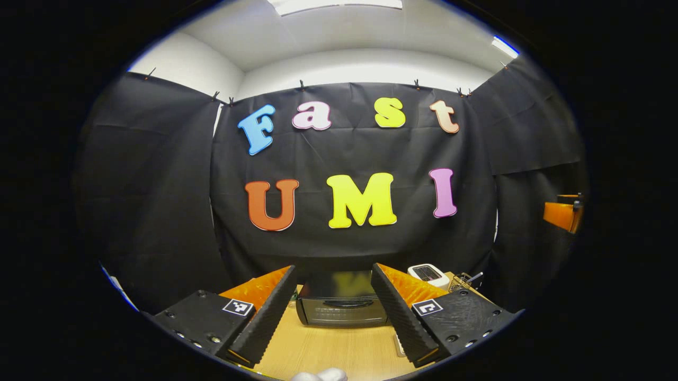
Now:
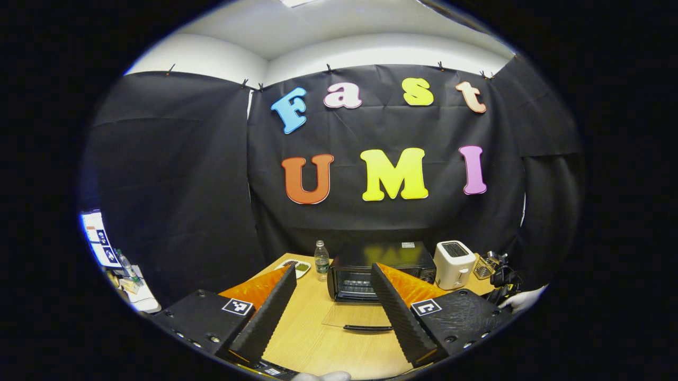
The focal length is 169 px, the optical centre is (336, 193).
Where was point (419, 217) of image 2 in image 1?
[388, 242]
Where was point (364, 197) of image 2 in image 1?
[331, 224]
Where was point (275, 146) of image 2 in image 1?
[239, 168]
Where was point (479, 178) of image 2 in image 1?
[449, 201]
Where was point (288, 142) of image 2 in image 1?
[253, 164]
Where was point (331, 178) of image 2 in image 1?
[296, 204]
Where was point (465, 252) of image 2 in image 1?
[437, 275]
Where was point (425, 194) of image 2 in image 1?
[393, 220]
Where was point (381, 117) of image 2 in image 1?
[350, 140]
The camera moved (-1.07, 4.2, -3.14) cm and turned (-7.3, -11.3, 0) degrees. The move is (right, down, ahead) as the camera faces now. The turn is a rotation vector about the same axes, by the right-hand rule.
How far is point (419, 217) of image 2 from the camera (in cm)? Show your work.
Match in image 1: (388, 242)
Lens distortion: too large to triangulate
Depth ≈ 75.2 cm
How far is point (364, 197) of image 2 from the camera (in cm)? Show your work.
Match in image 1: (331, 224)
Lens distortion: small
With the camera's turn undone = (331, 224) rotated by (7.3, 11.3, 0) degrees = (364, 202)
Disparity in y = 202 − 197 = 5 px, too small to triangulate
Depth ≈ 83.0 cm
